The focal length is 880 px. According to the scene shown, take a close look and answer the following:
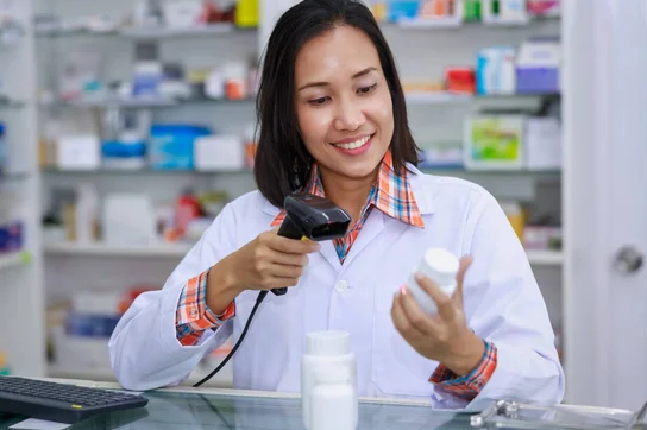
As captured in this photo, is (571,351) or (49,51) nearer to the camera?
(571,351)

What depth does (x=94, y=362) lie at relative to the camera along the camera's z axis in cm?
404

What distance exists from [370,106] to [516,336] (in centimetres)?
51

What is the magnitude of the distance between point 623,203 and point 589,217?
14cm

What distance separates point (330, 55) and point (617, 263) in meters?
2.06

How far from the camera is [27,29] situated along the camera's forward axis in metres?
3.84

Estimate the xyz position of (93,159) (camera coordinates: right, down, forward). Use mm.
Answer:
(-1024, -246, 3941)

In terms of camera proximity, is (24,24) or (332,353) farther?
(24,24)

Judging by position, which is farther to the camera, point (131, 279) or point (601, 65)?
point (131, 279)

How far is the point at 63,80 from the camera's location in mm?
4008

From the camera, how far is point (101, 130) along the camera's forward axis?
13.4 feet

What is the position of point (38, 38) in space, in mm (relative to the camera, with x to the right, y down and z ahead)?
(-1326, -822, 4127)

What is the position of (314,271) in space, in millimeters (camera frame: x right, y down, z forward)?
(-17, 107, 1681)

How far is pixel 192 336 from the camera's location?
160 cm

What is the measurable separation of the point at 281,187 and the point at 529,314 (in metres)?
0.59

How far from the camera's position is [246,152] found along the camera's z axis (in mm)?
3802

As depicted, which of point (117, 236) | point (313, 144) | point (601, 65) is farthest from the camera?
point (117, 236)

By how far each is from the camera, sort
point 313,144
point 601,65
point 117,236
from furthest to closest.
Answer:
point 117,236, point 601,65, point 313,144

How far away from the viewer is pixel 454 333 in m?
1.19

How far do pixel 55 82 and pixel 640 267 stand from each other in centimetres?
277

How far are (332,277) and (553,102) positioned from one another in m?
2.20

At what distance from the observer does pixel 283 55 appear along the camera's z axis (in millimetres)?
1713

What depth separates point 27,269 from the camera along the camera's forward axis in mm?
3957
